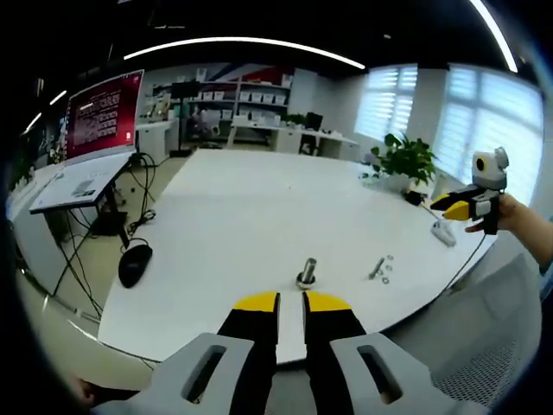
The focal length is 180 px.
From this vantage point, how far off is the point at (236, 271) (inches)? 13.6 in, roughly.
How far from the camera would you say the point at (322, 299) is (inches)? Somewhere near 3.6 in.
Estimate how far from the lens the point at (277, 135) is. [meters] Depth: 3.076 m.
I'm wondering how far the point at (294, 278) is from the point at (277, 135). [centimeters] Straight line: 310.5 cm.
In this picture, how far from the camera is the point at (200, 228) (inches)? I'd say 17.3 in.
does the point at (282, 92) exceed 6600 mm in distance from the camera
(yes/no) No
